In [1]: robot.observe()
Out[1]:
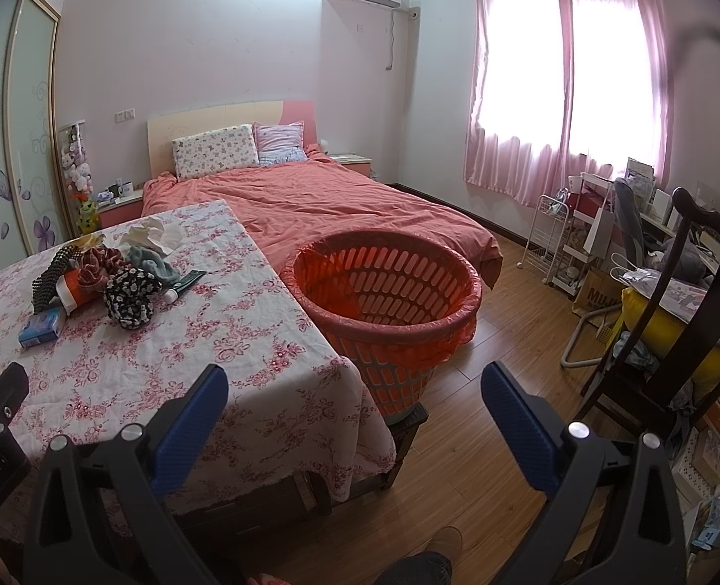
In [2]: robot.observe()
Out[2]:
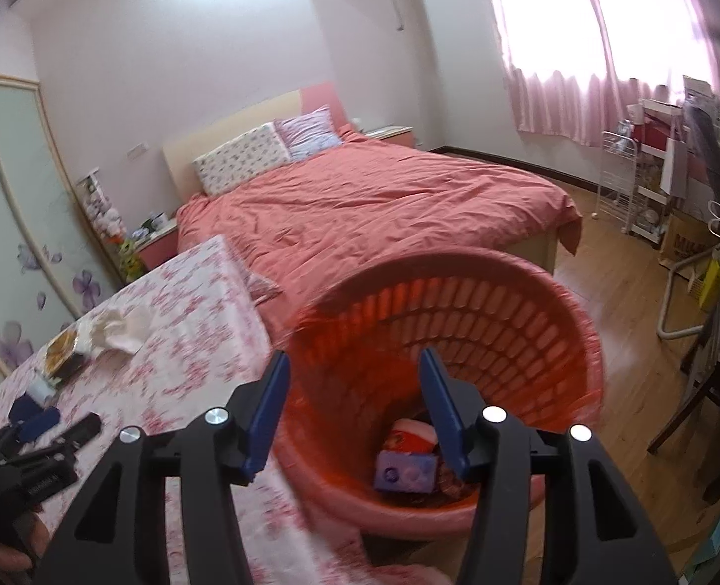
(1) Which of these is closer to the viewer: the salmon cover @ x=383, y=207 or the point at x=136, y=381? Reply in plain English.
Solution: The point at x=136, y=381 is nearer.
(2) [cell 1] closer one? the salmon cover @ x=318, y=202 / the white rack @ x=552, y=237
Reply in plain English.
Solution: It's the salmon cover.
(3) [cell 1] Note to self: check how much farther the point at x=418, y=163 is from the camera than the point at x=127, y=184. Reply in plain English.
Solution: It's 1.32 m farther away.
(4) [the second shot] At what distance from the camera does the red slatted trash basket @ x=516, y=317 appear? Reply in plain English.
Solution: Depth: 0.30 m.
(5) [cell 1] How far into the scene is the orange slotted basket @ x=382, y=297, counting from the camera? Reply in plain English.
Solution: The orange slotted basket @ x=382, y=297 sits about 0.60 m away.
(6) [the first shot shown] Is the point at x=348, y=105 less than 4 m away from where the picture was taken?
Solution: yes
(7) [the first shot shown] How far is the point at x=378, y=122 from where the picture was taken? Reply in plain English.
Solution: Around 2.97 m.
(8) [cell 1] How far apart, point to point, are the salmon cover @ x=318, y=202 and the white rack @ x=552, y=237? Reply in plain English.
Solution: 1.78 m or so.
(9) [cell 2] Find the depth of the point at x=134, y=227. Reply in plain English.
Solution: The camera is 2.01 m from the point at x=134, y=227.
